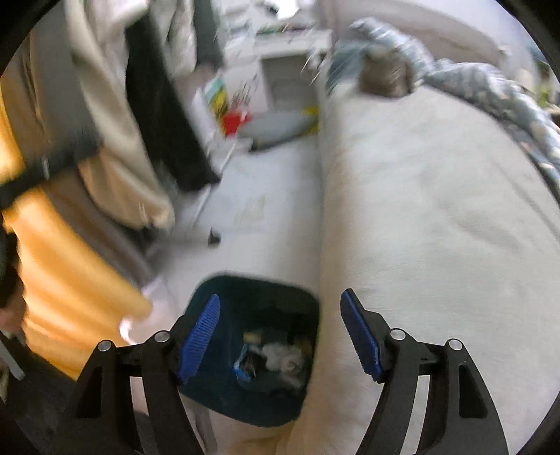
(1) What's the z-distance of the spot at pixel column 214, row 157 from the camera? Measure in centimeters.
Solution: approx. 118.1 centimeters
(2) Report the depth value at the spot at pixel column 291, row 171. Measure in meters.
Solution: approx. 0.992 meters
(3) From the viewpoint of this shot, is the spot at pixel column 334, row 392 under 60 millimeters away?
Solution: no
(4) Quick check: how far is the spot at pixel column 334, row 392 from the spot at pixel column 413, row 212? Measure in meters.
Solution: approx. 0.184 meters
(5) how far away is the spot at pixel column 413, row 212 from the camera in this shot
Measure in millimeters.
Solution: approx. 191 millimeters
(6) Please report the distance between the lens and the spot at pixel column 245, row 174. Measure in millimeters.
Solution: approx. 1040 millimeters
